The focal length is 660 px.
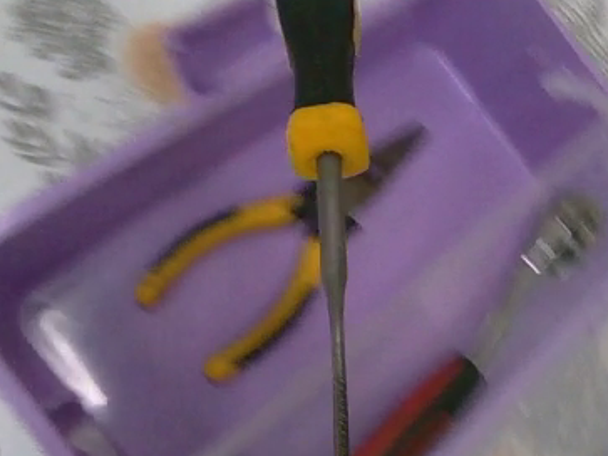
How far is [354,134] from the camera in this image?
0.324 feet

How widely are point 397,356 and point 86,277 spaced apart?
0.465 ft

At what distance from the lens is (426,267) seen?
31.8 centimetres

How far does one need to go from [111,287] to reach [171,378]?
45 millimetres

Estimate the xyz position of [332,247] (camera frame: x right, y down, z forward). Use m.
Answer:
(0.004, 0.003, 0.092)

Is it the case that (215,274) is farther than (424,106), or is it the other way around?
(424,106)

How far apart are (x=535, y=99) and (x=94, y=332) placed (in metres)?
0.230

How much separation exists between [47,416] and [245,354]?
0.091m

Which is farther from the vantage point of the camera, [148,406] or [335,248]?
[148,406]

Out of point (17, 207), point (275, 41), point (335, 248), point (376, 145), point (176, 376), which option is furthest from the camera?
point (376, 145)

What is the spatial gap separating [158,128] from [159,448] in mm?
129

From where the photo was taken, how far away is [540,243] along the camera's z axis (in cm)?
23.3

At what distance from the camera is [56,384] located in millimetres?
261

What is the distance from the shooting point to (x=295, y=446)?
279 mm

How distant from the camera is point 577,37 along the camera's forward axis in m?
0.386

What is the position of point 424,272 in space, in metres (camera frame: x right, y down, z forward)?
(0.059, 0.022, 0.317)

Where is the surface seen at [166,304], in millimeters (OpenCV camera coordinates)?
(-58, 32, 280)

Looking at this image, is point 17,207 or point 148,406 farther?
point 148,406

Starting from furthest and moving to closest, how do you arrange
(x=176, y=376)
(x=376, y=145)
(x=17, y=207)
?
(x=376, y=145) > (x=176, y=376) > (x=17, y=207)

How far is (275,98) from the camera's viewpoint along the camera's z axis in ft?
0.892

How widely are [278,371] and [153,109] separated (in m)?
0.132

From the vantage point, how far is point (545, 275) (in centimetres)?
23.4

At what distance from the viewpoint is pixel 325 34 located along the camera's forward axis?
0.107m
